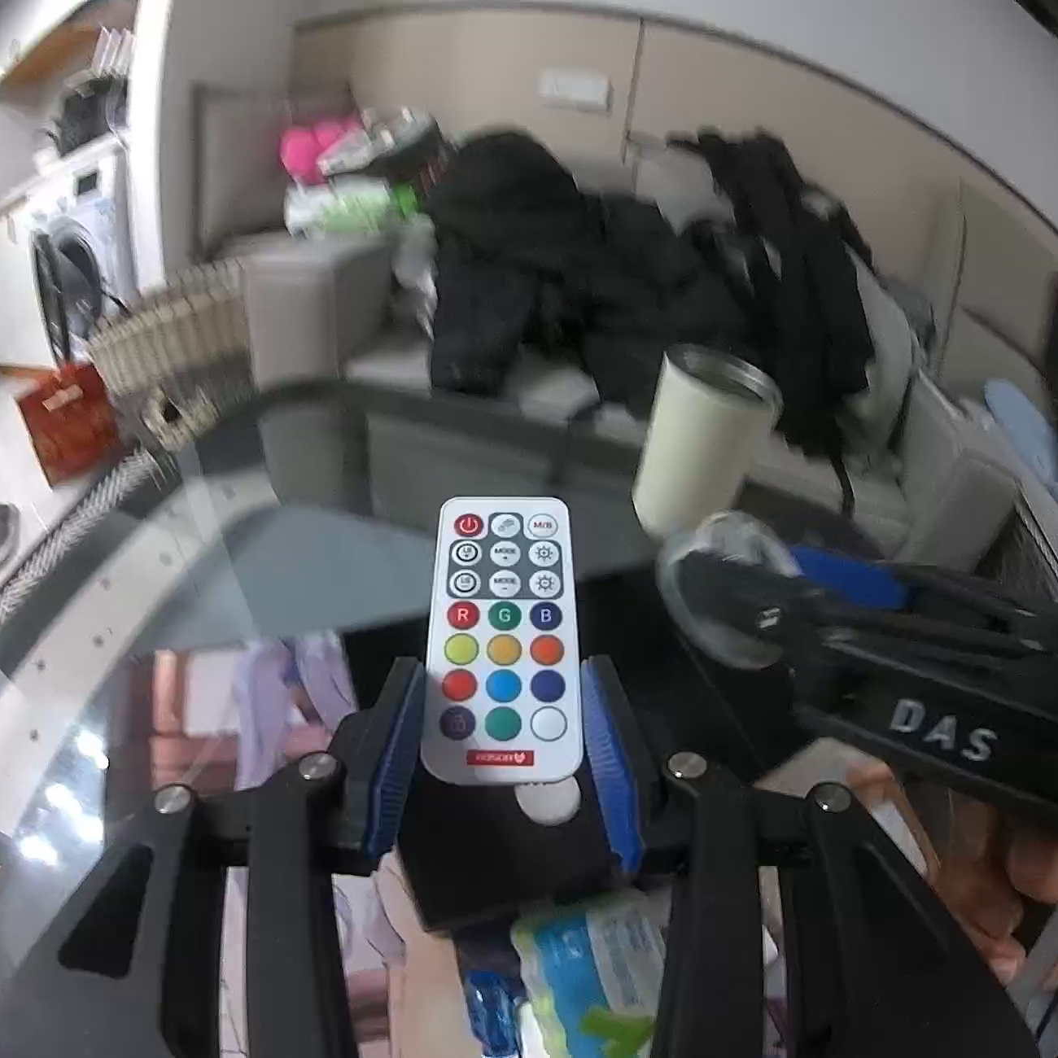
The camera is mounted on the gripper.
Q1. What's the white remote's width? Answer in a sentence.
A1. The white remote measures 0.039 m across.

Q2. which one closer to camera, the table ahead or the white remote? Answer in a sentence.
A2. In this photo, of the table ahead and the white remote, the one closer to the camera is the white remote.

